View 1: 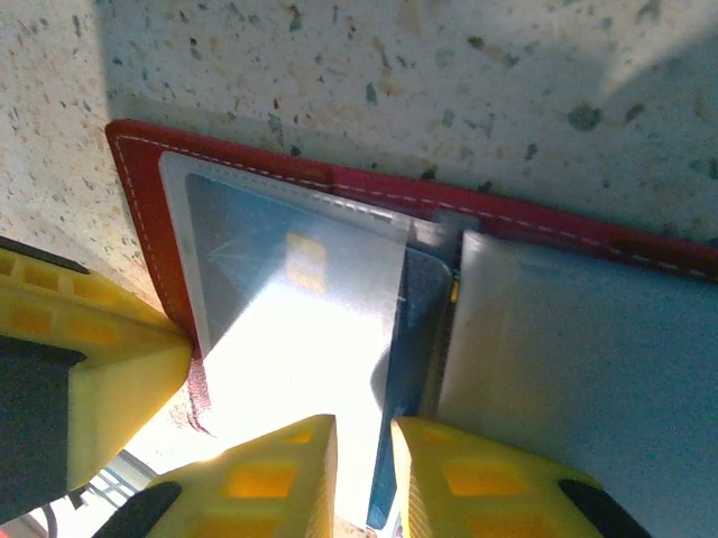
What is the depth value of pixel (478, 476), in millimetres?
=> Around 70 millimeters.
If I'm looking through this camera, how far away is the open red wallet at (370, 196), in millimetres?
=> Around 72 millimeters.
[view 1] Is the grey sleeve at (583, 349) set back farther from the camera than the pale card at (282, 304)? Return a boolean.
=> False
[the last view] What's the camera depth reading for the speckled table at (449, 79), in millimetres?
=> Around 62 millimeters.
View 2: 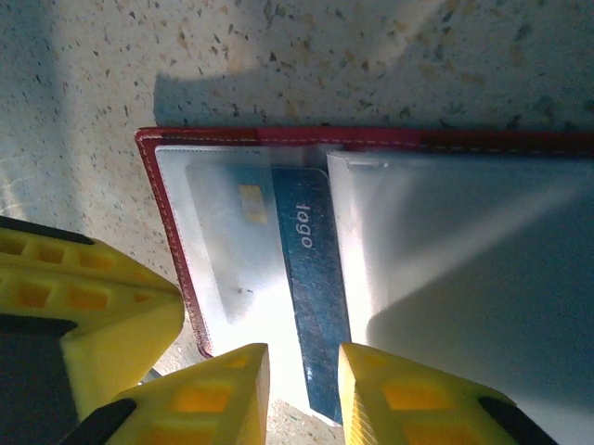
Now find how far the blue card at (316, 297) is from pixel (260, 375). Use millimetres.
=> Around 34 millimeters.
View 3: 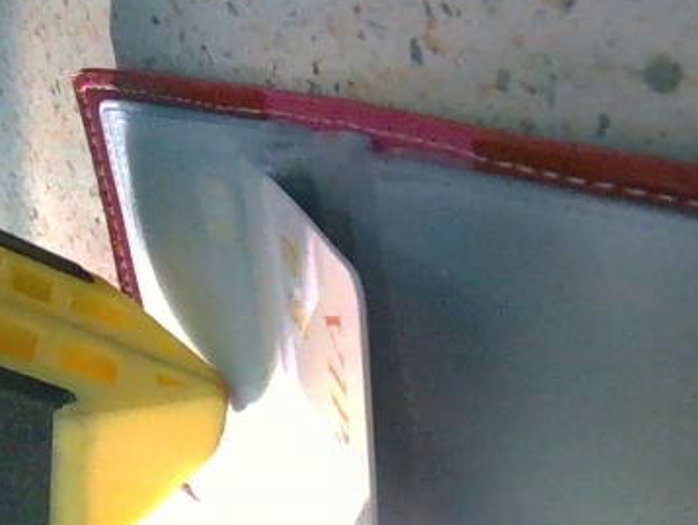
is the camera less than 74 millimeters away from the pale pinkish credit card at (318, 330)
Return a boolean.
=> False
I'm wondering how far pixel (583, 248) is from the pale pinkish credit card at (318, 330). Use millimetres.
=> Around 41 millimeters.
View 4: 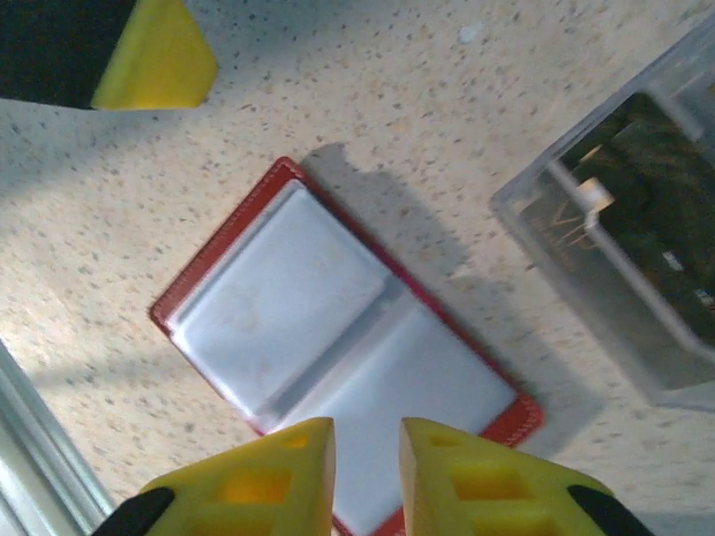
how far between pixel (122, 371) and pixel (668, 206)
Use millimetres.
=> Around 248 millimeters.
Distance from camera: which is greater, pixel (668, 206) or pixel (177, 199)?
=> Pixel (177, 199).
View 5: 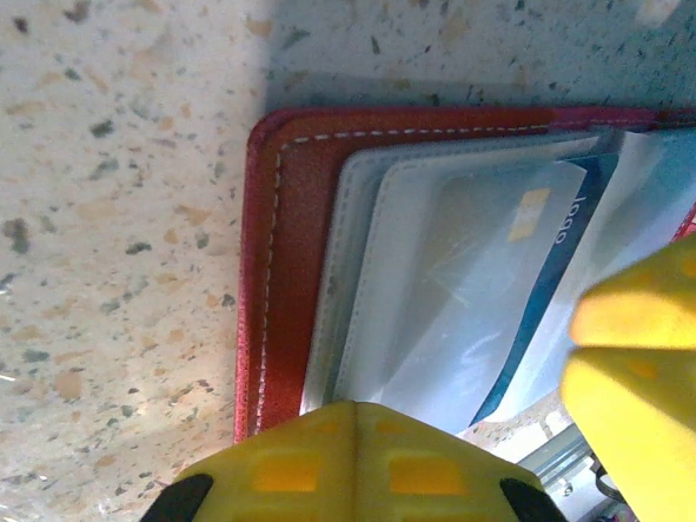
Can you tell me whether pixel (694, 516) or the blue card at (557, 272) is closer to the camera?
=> Pixel (694, 516).
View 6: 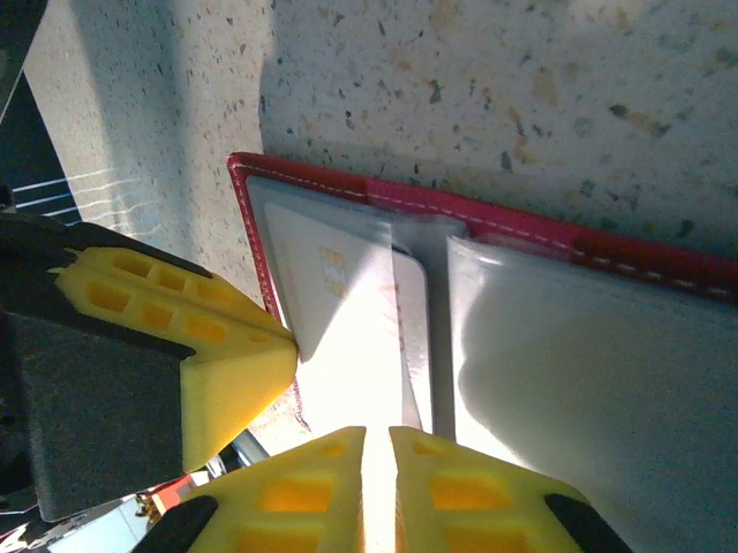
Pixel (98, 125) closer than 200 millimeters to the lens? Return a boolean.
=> False
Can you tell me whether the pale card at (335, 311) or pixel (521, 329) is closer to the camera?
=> Pixel (521, 329).
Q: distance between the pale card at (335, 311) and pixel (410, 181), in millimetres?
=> Around 38 millimeters.
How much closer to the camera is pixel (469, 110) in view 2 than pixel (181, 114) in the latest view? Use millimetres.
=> 98 millimeters.
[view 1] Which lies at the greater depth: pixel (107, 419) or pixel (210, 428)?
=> Pixel (210, 428).
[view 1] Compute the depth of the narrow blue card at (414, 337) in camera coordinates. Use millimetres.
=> Around 79 millimeters.
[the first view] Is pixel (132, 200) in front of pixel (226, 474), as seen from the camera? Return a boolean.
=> False
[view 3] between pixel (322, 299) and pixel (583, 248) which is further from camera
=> Pixel (322, 299).
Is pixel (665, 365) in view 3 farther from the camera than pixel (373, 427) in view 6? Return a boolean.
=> False
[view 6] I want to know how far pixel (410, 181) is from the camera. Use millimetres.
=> Around 86 millimeters.
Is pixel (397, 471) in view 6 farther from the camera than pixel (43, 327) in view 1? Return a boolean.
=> False
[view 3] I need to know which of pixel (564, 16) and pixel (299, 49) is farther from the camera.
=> Pixel (299, 49).
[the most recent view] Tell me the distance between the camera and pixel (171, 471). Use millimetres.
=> Around 111 millimeters.
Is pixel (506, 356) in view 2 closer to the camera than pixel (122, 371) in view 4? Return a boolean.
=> True
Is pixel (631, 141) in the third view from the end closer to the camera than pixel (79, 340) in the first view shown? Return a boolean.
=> False
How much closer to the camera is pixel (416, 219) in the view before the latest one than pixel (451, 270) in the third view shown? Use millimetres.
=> 20 millimeters.
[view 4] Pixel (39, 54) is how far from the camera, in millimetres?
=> Around 95 millimeters.
